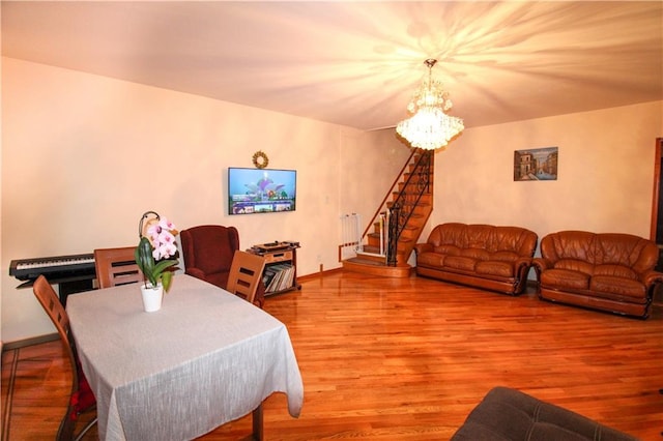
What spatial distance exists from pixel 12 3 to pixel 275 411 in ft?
10.3

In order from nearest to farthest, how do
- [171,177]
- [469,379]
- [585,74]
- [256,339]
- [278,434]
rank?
[256,339], [278,434], [469,379], [585,74], [171,177]

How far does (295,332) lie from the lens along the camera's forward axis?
11.2 ft

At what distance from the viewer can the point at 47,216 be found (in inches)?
123

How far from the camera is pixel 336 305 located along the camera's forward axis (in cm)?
425

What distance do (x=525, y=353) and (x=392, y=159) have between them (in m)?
5.05

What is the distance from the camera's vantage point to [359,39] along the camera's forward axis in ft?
8.08

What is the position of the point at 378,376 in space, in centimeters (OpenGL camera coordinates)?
(39, -127, -263)

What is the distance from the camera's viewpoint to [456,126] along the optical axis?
3.05 metres

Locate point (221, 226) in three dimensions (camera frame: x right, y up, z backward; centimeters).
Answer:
(-145, -8, -424)

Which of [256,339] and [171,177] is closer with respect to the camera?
[256,339]

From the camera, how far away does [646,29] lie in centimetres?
232

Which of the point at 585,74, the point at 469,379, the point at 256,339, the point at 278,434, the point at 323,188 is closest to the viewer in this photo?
the point at 256,339

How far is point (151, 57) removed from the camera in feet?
9.38

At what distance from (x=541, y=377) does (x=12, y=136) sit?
506 cm

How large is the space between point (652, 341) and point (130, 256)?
5.11 m

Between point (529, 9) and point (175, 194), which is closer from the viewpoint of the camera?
point (529, 9)

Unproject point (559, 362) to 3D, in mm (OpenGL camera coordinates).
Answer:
(2038, -1271, -2871)

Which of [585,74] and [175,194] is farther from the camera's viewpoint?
[175,194]

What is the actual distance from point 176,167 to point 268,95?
144 cm

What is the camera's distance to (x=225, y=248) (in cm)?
406

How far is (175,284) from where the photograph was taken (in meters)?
2.43

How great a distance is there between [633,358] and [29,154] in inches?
232
